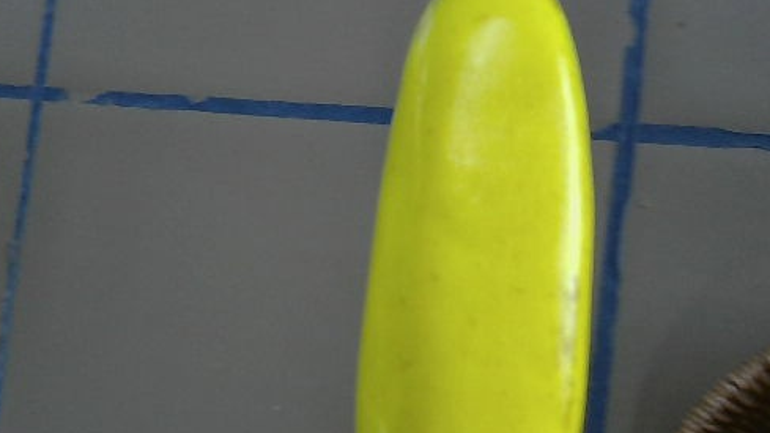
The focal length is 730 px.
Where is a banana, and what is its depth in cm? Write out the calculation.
Pixel: (476, 323)
Edges: (372, 261), (589, 271)
Apparent size = √((589 − 372)² + (271 − 261)²) = 217 px
True size ≈ 3.8 cm
Distance from the camera = focal length × true size ÷ apparent size = 730 × 3.8 ÷ 217 = 12.8 cm
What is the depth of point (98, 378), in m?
0.483
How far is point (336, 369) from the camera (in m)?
0.427
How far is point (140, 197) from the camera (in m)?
0.482
